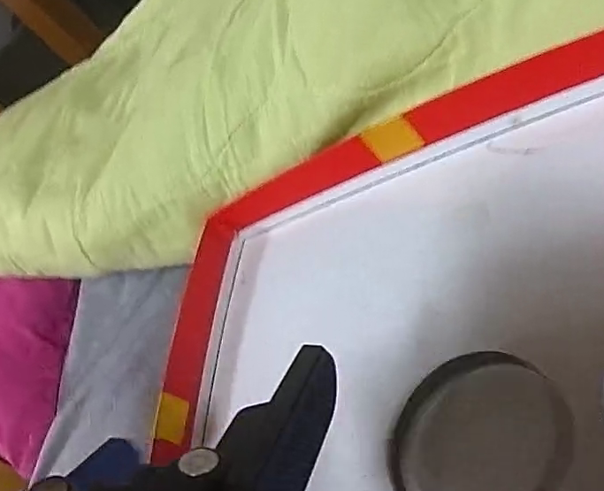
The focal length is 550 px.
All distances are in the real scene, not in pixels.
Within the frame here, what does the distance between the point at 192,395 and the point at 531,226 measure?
20.4cm

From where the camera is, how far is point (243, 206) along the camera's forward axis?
0.32 m

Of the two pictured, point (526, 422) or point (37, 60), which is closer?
point (526, 422)

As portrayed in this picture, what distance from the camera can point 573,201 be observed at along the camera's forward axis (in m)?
0.18

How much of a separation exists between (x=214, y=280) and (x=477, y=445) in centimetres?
20.4

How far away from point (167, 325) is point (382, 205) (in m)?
0.20

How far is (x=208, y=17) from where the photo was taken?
1.250 feet

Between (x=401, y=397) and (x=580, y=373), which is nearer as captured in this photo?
(x=580, y=373)

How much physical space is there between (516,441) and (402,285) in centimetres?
8.8

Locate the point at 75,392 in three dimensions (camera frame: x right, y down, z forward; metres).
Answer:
(-0.220, 0.134, 0.468)

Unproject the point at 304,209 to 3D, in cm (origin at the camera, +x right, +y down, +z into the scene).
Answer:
(0.1, -2.0, 30.4)

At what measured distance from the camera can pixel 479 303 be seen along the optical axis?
188 millimetres

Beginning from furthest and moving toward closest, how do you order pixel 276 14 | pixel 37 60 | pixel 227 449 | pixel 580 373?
pixel 37 60 → pixel 276 14 → pixel 580 373 → pixel 227 449

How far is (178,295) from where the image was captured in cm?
39.3

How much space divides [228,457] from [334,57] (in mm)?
215

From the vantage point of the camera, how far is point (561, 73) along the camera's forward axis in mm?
190

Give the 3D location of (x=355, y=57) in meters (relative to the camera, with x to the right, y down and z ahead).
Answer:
(0.023, -0.091, 0.253)

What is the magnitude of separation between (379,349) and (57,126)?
0.39 metres

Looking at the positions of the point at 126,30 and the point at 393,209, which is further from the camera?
the point at 126,30

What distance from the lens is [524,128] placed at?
21.2cm

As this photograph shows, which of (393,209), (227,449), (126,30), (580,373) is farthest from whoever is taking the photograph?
(126,30)

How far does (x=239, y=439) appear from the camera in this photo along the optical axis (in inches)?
3.63

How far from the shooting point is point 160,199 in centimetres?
33.5
